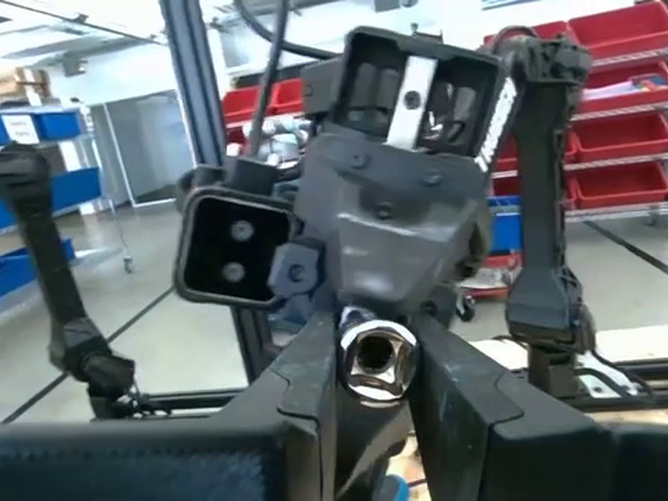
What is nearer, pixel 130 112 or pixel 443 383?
pixel 443 383

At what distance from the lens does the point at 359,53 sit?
0.16m

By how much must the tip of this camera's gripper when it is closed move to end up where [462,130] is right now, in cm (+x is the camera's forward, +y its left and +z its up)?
(5.4, -3.7, 6.3)

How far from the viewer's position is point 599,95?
9.336 feet

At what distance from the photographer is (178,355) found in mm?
2579

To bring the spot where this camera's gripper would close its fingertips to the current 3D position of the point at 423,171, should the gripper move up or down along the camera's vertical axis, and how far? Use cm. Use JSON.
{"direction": "up", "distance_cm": 4.4}

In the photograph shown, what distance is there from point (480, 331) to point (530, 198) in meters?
2.02

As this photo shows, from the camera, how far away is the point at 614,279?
8.419ft

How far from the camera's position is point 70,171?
148.68 inches

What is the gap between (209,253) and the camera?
18.5cm

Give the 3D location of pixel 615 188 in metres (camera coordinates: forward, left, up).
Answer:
(3.054, -1.910, 0.419)

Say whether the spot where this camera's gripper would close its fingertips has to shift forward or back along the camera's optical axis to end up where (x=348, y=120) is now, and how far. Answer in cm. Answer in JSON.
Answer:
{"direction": "forward", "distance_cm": 5.2}

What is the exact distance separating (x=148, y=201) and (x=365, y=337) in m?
5.19

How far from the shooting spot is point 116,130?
182.30 inches

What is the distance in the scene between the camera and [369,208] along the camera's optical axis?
0.14m

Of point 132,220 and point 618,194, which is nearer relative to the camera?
point 618,194

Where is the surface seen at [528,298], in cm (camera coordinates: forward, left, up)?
(50.9, -21.9, -5.4)

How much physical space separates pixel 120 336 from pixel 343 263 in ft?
10.69

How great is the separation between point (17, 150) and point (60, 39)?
4.74 meters

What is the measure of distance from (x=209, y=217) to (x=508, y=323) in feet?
1.44

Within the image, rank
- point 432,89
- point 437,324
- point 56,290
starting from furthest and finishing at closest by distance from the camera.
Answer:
point 56,290 > point 432,89 > point 437,324

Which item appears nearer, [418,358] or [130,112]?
[418,358]

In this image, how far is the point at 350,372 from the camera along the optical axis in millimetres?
92

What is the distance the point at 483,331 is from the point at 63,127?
147.79 inches

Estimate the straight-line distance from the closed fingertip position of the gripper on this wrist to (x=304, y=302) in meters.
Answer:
0.07

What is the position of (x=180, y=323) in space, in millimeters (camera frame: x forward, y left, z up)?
(3021, 1040, -494)

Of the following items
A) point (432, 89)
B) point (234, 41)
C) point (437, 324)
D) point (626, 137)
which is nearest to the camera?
point (437, 324)
